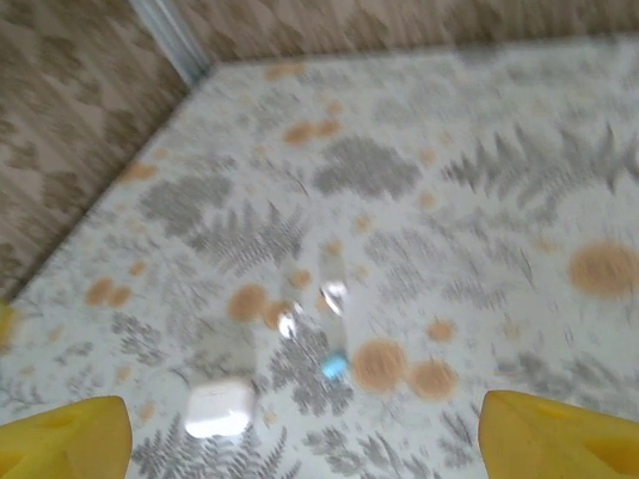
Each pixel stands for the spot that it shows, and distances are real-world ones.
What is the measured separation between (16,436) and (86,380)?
0.45m

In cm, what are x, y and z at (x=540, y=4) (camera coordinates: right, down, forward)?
(23.1, -24.6, 49.2)

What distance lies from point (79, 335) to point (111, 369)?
83 millimetres

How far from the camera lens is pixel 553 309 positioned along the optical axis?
0.33 meters

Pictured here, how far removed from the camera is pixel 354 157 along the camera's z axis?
51.2 cm

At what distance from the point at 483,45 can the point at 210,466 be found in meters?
0.53

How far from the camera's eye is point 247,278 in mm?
460

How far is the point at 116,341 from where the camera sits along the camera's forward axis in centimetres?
47.7

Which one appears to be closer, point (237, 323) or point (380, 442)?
point (380, 442)

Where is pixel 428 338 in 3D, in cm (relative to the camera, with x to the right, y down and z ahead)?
(8.1, 7.4, 35.1)

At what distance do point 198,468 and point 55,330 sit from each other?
0.935 ft

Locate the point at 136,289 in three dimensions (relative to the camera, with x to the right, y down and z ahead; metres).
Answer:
(-0.206, 0.057, 0.517)

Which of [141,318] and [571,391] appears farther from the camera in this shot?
[141,318]

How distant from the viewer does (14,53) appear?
0.62 metres

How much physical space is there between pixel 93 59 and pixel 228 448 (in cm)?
63.3

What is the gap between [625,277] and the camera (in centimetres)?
32.4

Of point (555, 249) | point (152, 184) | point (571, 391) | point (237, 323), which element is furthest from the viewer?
point (152, 184)

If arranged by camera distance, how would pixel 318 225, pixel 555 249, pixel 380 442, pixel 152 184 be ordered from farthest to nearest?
pixel 152 184 > pixel 318 225 > pixel 555 249 > pixel 380 442

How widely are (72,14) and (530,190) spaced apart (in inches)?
26.65

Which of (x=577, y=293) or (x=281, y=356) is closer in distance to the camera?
(x=577, y=293)

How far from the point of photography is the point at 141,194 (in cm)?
63.9

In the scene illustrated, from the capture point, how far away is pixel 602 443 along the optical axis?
73 millimetres

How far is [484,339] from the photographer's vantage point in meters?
0.33
